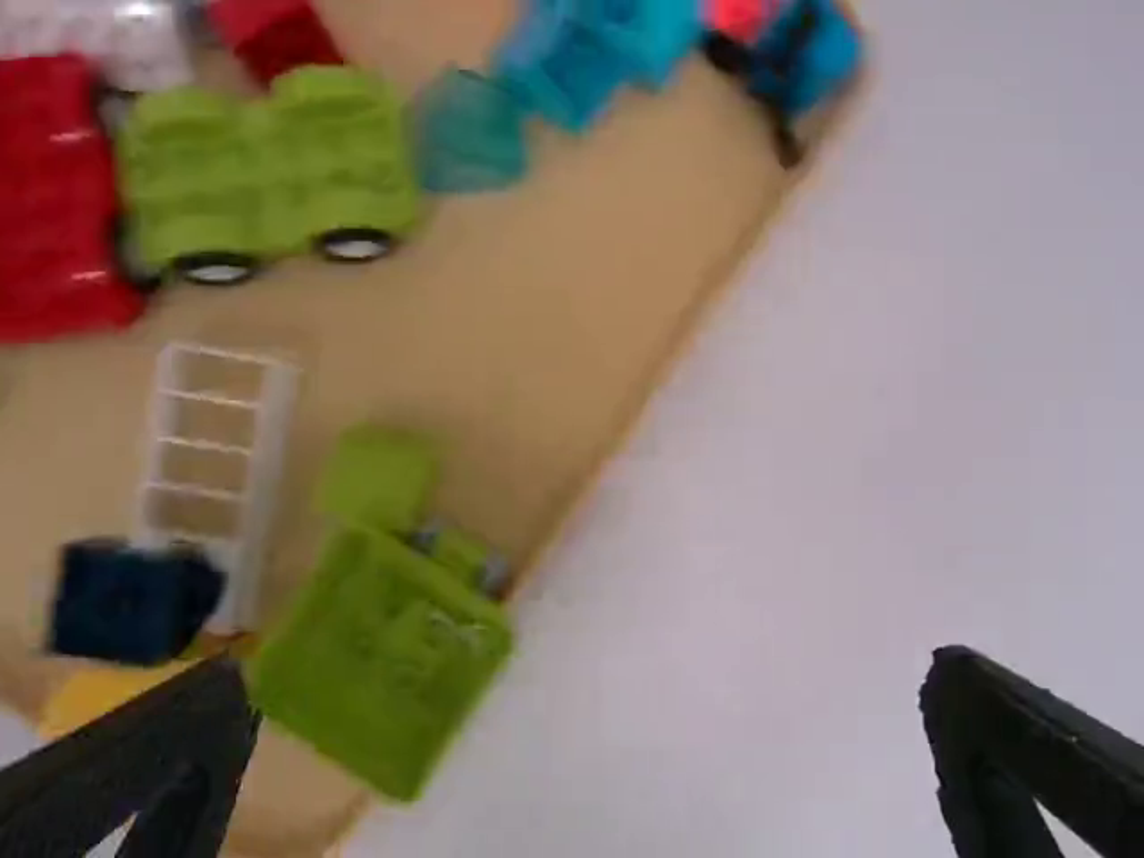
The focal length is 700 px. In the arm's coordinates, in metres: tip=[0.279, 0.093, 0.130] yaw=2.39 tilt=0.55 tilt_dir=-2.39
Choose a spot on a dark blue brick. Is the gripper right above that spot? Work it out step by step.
Dark blue brick: pixel (126, 601)
Going straight down, the gripper lands at: (571, 570)
Gap right in the picture ≈ -0.132 m
Gap up in the picture ≈ -0.003 m
Picture right, in the arm's axes = (cos(yaw), sin(yaw)) = (cos(2.39), sin(2.39)) = (-0.731, 0.683)
Picture up, in the arm's axes = (-sin(yaw), cos(yaw)) = (-0.683, -0.731)
Move = gap right × picture right + gap up × picture up = -0.132 × (-0.731, 0.683) + (-0.003) × (-0.683, -0.731) = (0.099, -0.088) m
Target = tip + move = (0.279, 0.093) + (0.099, -0.088) = (0.378, 0.005) m
Distance to move = √(0.099² + (-0.088)²) = 0.132 m
Lined up (within 0.02 m)? 0.132 ≥ 0.02, so no
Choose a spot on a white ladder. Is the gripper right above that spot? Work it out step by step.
White ladder: pixel (218, 447)
Going straight down, the gripper lands at: (571, 570)
Gap right in the picture ≈ -0.126 m
Gap up in the picture ≈ 0.045 m
Picture right, in the arm's axes = (cos(yaw), sin(yaw)) = (cos(2.39), sin(2.39)) = (-0.731, 0.683)
Picture up, in the arm's axes = (-sin(yaw), cos(yaw)) = (-0.683, -0.731)
Move = gap right × picture right + gap up × picture up = -0.126 × (-0.731, 0.683) + 0.045 × (-0.683, -0.731) = (0.061, -0.119) m
Target = tip + move = (0.279, 0.093) + (0.061, -0.119) = (0.340, -0.026) m
Distance to move = √(0.061² + (-0.119)²) = 0.134 m
Lined up (within 0.02 m)? 0.134 ≥ 0.02, so no
